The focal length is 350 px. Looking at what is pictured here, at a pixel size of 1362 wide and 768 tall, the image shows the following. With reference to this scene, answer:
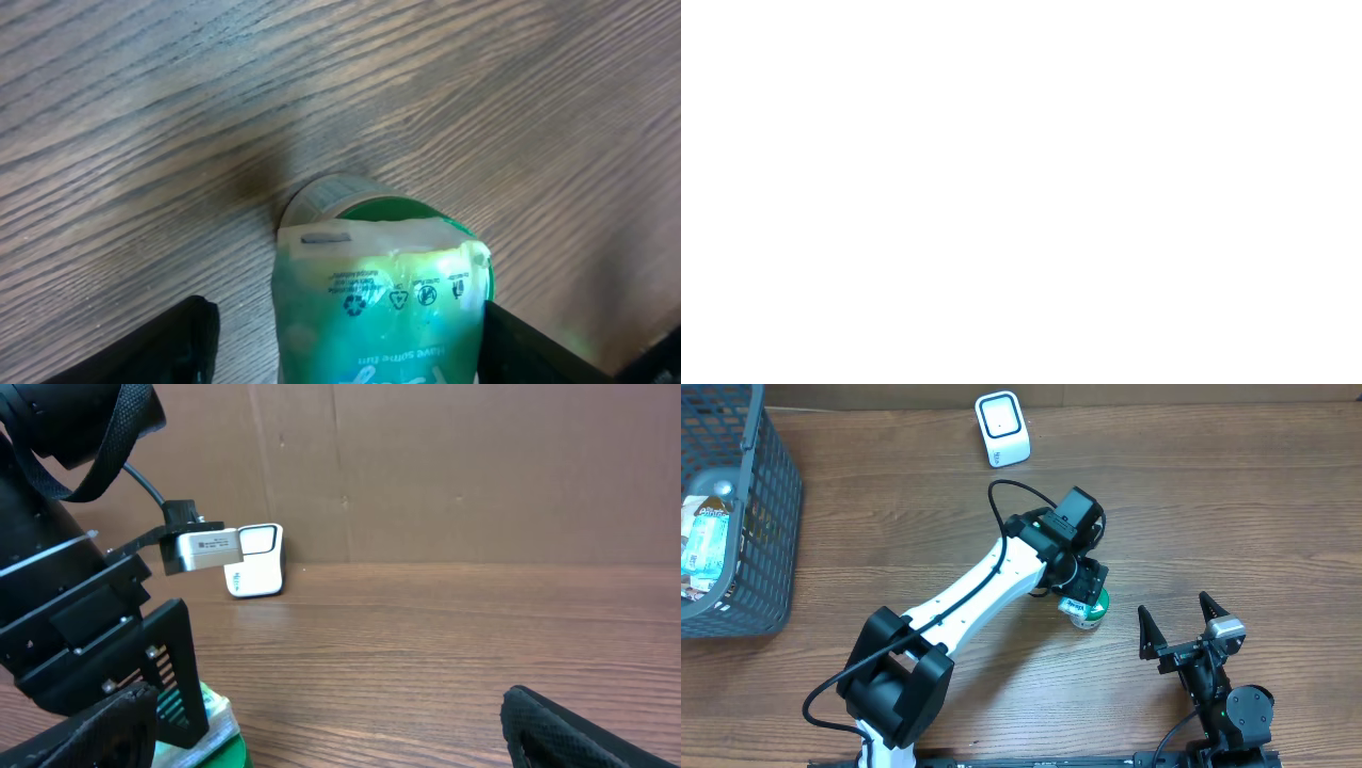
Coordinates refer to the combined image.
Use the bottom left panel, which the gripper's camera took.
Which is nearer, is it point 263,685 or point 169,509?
point 169,509

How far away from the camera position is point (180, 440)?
25.37 inches

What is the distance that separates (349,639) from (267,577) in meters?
0.18

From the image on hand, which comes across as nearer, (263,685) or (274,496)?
(263,685)

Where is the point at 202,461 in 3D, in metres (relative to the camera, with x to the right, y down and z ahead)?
(-0.257, -0.214, 0.650)

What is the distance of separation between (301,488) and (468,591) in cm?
33.3

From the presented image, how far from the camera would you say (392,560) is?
0.63 meters

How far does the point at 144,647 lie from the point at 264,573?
0.38 metres

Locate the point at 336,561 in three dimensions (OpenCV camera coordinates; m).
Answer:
(-0.001, -0.025, 0.664)

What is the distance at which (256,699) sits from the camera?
0.36 metres

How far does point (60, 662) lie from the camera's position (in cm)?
13.7

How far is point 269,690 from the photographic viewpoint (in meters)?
0.37

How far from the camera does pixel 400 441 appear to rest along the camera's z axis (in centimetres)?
54.3

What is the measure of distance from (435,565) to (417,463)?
17.6cm

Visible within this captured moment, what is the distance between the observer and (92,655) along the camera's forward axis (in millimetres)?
145

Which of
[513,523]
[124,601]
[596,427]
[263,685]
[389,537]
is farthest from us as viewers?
[389,537]

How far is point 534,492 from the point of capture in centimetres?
52.3
